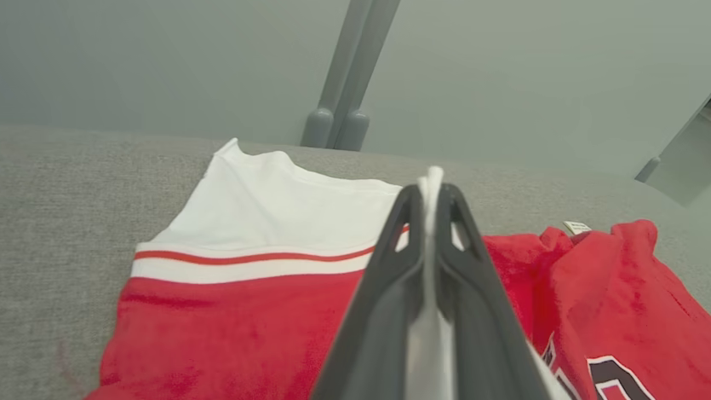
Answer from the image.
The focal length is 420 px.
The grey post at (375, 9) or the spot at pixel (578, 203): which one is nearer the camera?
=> the spot at pixel (578, 203)
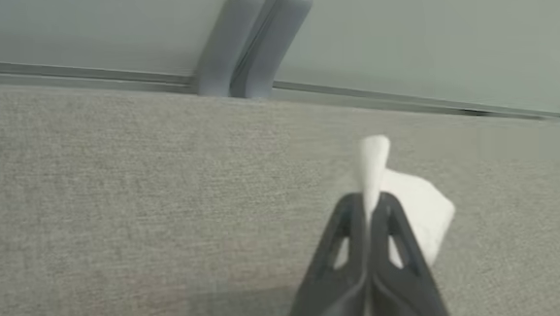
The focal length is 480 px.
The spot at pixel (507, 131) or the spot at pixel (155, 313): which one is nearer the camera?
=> the spot at pixel (155, 313)
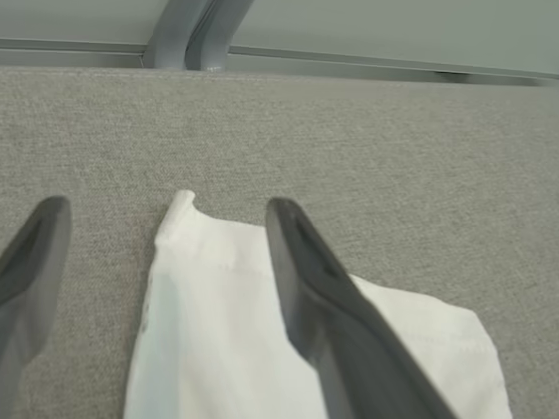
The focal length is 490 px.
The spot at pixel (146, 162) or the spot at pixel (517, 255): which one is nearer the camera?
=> the spot at pixel (146, 162)
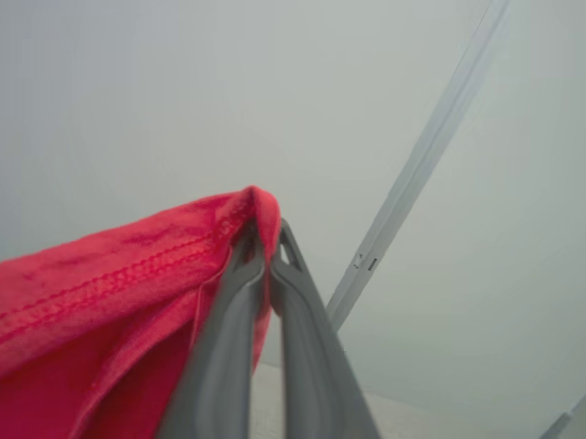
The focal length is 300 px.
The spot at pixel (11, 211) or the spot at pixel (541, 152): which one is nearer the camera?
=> the spot at pixel (11, 211)
